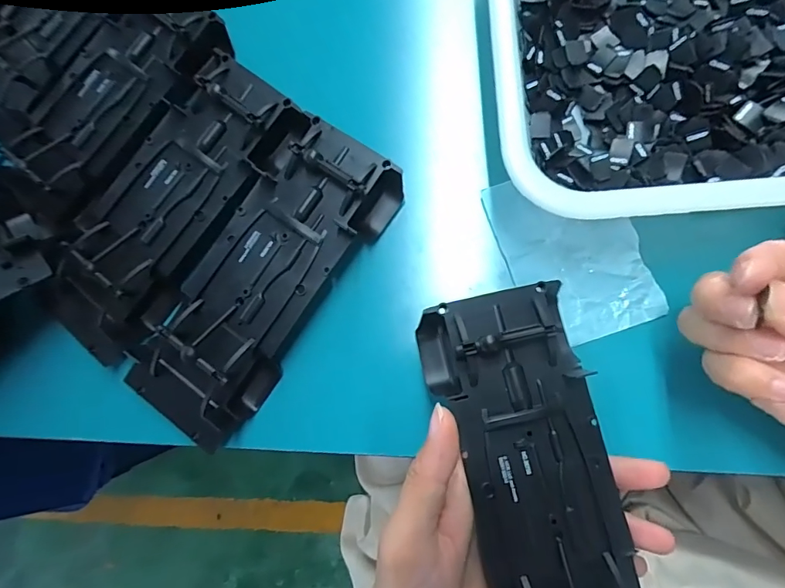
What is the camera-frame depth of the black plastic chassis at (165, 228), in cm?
27.2
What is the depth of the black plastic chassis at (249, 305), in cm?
25.9
